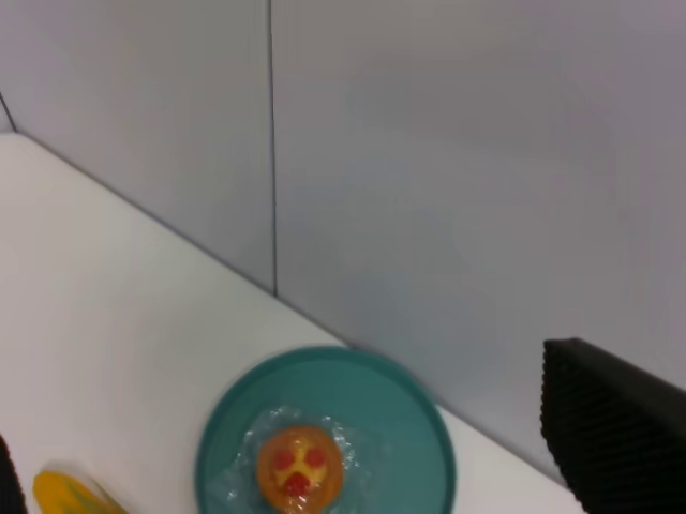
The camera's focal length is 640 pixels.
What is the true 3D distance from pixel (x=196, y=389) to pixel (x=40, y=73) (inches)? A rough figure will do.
approx 14 inches
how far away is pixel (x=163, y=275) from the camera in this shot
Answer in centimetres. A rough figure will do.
It's about 64 centimetres away.
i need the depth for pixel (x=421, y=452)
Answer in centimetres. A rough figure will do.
Looks like 54 centimetres.
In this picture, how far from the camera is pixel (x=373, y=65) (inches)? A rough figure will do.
15 inches from the camera.
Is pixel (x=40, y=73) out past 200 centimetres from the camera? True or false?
false
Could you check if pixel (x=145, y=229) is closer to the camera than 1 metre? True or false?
true
